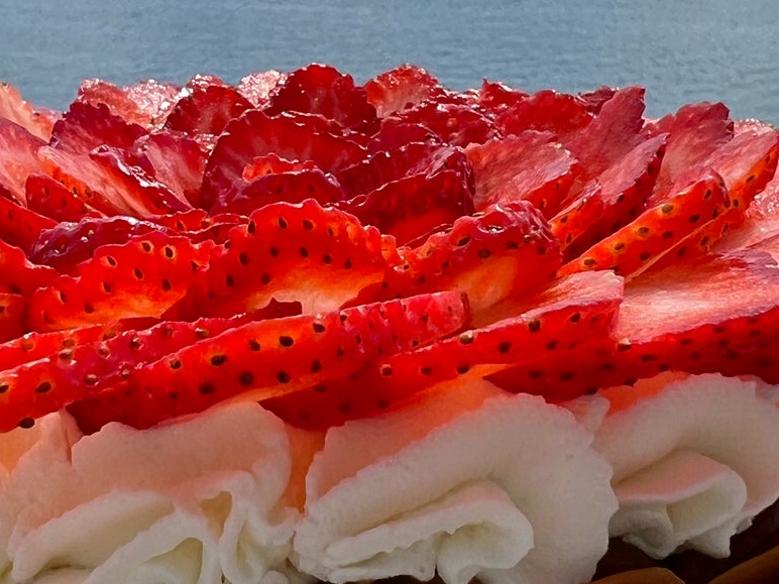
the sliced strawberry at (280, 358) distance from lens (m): 0.20
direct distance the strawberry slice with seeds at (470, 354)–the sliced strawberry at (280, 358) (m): 0.02
